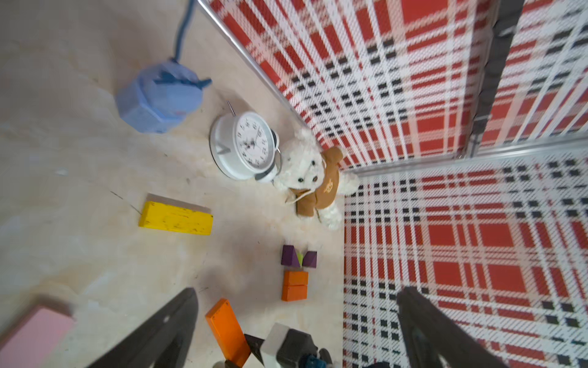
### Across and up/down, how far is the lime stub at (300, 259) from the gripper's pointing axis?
Right 0.4in; down 11.9in

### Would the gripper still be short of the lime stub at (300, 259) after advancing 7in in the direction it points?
Yes

